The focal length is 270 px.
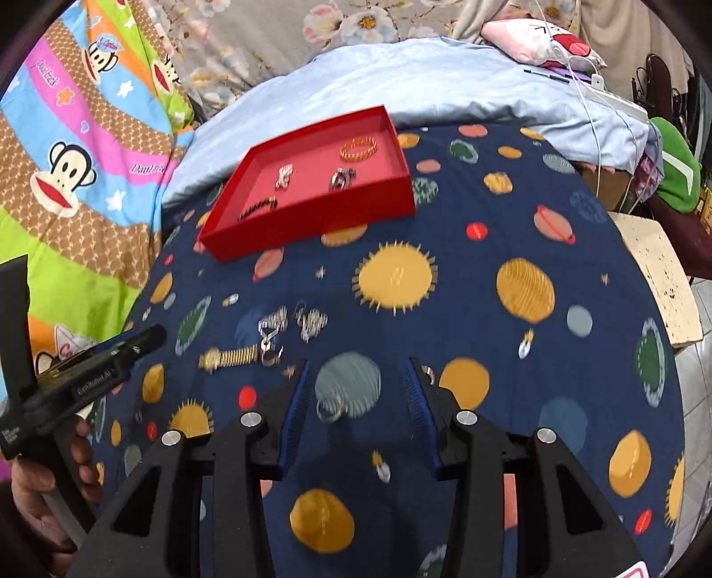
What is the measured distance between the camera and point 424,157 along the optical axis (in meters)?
0.320

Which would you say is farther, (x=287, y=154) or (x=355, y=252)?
(x=287, y=154)

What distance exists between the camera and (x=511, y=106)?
1.073 feet

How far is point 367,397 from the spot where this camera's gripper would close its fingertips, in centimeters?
6.0

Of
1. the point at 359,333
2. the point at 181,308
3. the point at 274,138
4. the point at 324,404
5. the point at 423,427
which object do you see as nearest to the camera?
the point at 423,427

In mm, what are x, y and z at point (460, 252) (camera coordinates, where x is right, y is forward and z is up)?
(88, 223, 40)

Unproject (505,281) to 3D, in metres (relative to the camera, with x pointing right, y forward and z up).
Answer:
(0.117, 0.196, 0.014)

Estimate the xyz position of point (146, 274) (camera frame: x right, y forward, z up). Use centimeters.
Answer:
(-40.2, 41.2, 4.7)

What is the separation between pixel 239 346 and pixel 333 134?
36.0 cm

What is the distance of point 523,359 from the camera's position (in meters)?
0.162

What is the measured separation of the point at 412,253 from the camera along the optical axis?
236 millimetres

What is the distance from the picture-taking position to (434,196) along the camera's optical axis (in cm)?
27.0

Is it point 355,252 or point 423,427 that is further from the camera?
point 355,252

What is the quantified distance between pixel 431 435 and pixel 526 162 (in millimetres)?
353

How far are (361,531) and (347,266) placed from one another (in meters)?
0.213

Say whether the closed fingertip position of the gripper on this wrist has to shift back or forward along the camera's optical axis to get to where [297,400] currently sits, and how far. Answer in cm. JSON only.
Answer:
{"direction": "back", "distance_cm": 4.2}

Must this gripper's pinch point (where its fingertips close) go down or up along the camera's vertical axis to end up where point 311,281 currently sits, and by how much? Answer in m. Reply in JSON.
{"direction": "up", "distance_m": 0.053}

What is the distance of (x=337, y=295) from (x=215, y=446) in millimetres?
178

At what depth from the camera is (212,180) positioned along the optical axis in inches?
17.88

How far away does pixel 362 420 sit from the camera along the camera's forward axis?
0.172m

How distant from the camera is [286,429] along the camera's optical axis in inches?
2.85

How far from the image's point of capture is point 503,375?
0.161 m

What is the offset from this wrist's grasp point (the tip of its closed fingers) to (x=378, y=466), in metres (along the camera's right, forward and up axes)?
(0.012, 0.023, -0.070)

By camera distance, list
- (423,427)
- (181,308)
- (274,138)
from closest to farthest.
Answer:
(423,427) → (181,308) → (274,138)

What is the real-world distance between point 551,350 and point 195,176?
2.068ft

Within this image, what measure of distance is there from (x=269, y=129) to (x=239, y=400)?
52.1 cm

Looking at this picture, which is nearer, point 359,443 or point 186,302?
point 359,443
